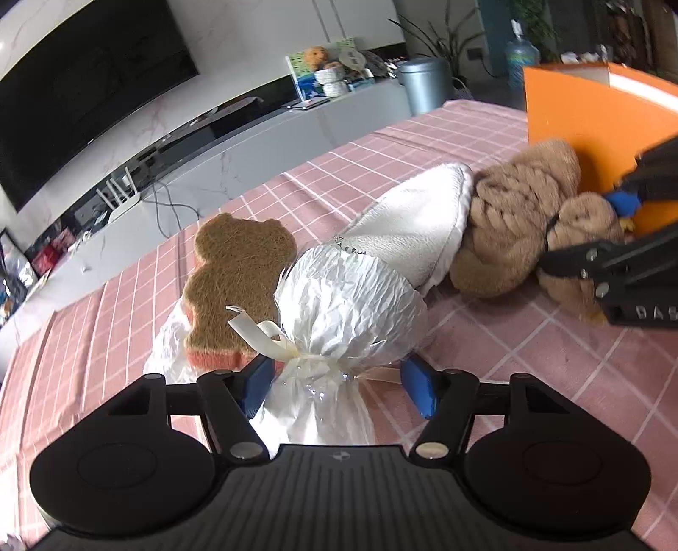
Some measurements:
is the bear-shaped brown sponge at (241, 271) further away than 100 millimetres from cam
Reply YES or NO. YES
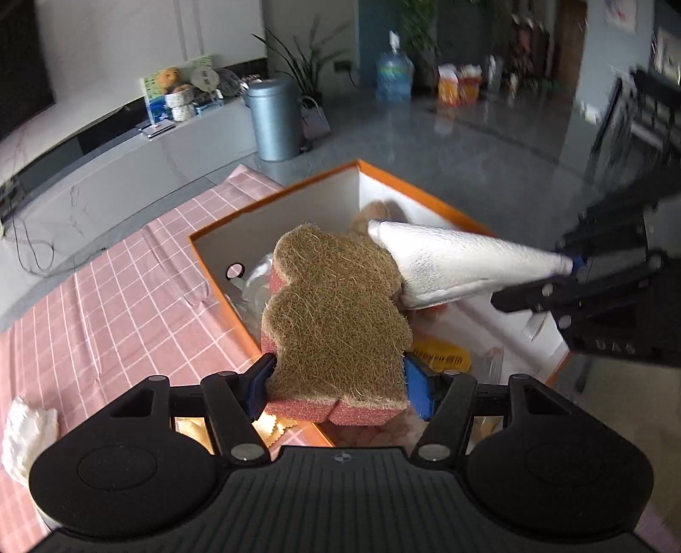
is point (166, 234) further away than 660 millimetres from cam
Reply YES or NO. NO
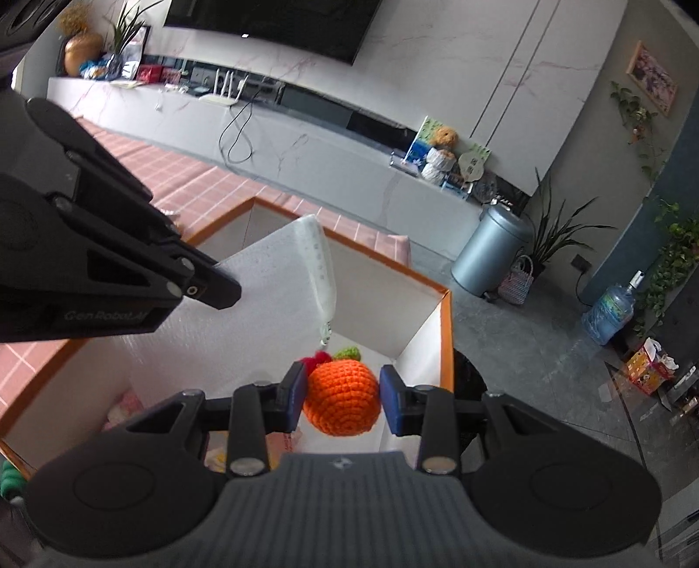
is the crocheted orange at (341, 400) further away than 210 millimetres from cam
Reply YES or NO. NO
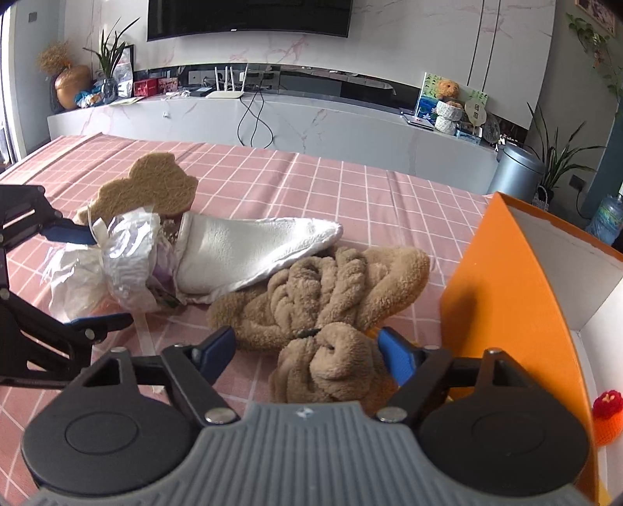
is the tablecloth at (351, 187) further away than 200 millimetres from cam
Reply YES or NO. YES
